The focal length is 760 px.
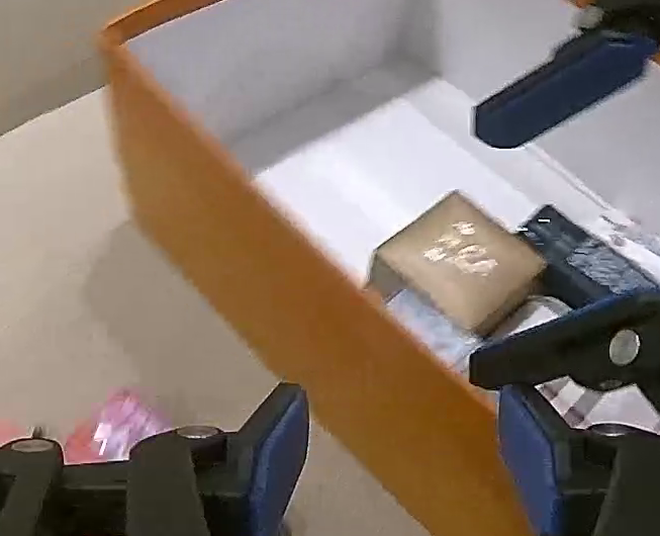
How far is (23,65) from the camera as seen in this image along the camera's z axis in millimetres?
428

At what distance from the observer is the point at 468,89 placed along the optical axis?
0.42 meters

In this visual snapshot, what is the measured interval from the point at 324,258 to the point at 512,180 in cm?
18.6

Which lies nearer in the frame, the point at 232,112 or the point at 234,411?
the point at 234,411

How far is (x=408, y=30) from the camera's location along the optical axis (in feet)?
1.38

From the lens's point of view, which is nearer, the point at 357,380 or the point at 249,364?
the point at 357,380

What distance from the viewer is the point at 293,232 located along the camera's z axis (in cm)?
23.2

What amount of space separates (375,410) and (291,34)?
7.94 inches

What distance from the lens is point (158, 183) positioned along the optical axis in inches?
12.15

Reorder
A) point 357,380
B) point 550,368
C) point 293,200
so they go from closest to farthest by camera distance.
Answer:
point 550,368 < point 357,380 < point 293,200

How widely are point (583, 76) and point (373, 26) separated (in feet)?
0.79

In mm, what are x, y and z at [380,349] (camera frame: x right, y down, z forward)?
(15, 24, 226)

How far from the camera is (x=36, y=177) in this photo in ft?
1.29

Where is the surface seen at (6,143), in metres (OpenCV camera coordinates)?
(-0.193, -0.071, 0.416)

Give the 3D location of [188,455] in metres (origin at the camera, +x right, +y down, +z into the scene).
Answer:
(-0.019, 0.025, 0.099)

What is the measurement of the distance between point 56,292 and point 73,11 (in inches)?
7.73

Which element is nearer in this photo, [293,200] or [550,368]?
[550,368]

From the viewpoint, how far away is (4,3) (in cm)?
40.7

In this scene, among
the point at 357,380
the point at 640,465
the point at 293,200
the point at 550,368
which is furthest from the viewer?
the point at 293,200

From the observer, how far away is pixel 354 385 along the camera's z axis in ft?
0.83

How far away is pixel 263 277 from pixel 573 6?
20.1cm

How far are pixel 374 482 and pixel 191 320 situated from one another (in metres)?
0.11

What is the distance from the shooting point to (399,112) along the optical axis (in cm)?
40.7
